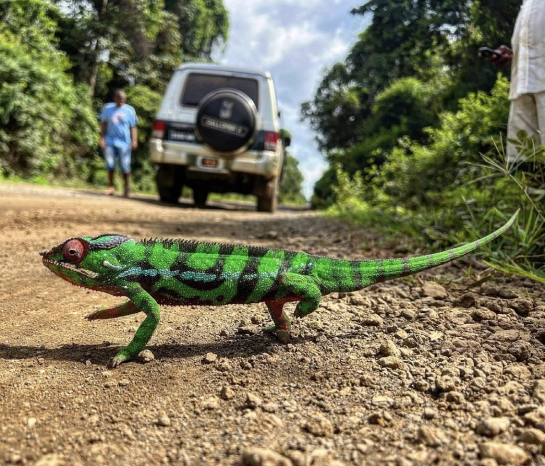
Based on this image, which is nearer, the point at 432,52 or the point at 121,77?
the point at 432,52

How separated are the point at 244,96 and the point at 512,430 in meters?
6.49

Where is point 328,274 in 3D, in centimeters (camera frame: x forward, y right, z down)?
(184, 23, 18)

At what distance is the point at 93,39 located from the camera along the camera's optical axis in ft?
56.3

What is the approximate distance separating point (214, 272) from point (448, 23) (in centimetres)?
531

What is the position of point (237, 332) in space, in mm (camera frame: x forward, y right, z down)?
(1961, -156, 448)

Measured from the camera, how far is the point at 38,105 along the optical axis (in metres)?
11.0

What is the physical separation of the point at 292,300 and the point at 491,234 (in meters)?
0.92

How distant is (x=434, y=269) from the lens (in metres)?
3.14

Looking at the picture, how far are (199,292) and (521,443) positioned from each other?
1.16 metres

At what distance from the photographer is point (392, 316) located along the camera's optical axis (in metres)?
2.12

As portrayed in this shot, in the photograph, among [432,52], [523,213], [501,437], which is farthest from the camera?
[432,52]

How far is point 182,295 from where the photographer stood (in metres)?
1.75

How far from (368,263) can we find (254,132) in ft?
18.2

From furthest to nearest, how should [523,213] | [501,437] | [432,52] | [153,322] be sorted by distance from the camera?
[432,52]
[523,213]
[153,322]
[501,437]

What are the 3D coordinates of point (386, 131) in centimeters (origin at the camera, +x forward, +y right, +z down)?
(1452, 379, -338)

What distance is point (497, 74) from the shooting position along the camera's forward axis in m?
5.89

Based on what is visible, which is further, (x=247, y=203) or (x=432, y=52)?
(x=247, y=203)

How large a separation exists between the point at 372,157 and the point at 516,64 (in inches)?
404

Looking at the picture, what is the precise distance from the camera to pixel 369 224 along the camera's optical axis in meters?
5.69

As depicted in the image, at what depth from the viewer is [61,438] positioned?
1.17 meters

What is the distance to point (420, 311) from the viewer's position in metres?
2.16

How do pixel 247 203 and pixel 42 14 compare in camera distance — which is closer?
pixel 42 14
